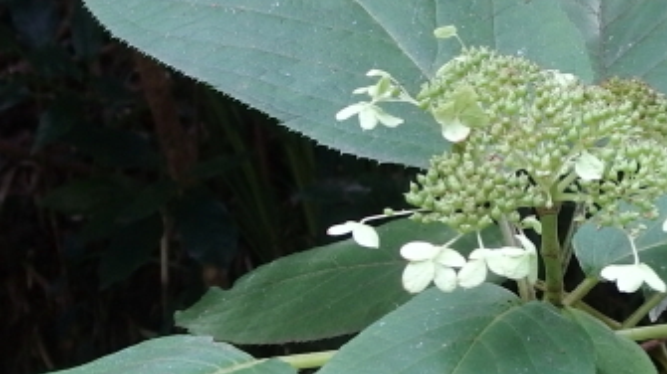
More than 200 mm between the camera and the hydrangea flower cluster at pixel <548, 164>? True or false?
Answer: true
More than 400 mm between the camera and the spot at pixel <170, 18>? True or false?
Answer: true
More than 1200 mm between the camera and the white sterile floret at pixel <500, 263>? True or false?
Answer: false
More than 900 mm between the camera and the spot at pixel <534, 351>? True or false?
Answer: false
More than 1000 mm between the camera and the spot at pixel <321, 10>? True or false?
Answer: false
More than 220 mm between the camera and the spot at pixel <411, 351>? True or false?
Answer: true
How long would a straight line from the hydrangea flower cluster at pixel <548, 164> to the white sterile floret at pixel <500, 263> be?
Answer: Close to 29 mm.
